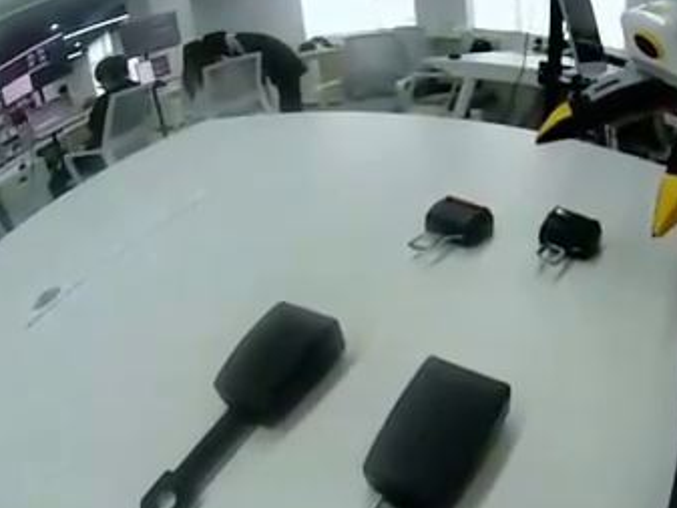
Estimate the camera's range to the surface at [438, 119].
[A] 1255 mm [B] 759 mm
B
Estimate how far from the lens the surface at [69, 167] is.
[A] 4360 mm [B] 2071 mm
B
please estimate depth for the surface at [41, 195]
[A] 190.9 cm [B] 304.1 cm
A
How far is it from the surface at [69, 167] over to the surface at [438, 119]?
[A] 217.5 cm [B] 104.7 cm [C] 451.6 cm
A
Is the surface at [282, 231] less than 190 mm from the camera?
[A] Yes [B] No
B
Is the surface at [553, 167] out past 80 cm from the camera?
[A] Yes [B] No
B
